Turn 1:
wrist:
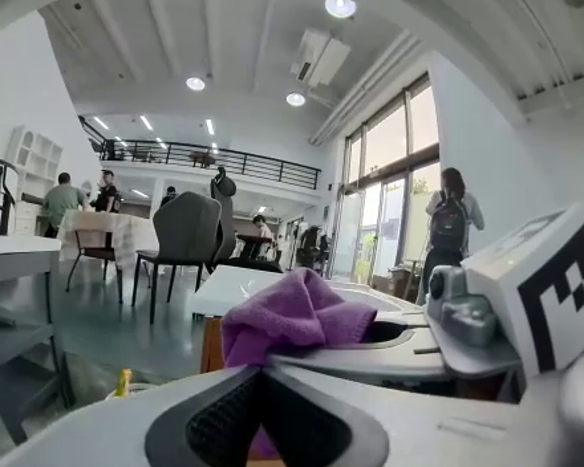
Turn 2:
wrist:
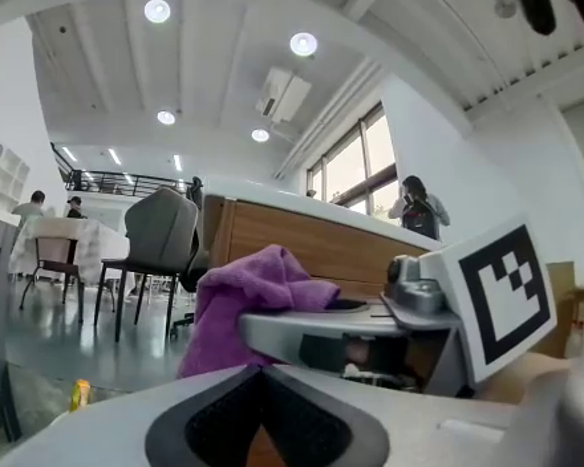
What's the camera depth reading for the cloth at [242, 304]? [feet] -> About 0.4 feet.
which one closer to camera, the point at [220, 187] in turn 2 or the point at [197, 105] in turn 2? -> The point at [220, 187] in turn 2.
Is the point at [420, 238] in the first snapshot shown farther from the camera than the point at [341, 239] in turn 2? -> Yes.
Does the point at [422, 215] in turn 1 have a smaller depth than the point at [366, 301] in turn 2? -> No.
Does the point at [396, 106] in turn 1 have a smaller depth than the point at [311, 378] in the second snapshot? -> No.
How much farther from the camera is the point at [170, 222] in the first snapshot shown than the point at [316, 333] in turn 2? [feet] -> 2.9 feet.
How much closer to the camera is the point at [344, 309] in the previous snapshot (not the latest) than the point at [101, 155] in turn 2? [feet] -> 14.2 feet.
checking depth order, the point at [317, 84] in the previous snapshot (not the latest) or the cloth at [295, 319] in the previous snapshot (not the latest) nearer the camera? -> The cloth at [295, 319] in the previous snapshot (not the latest).
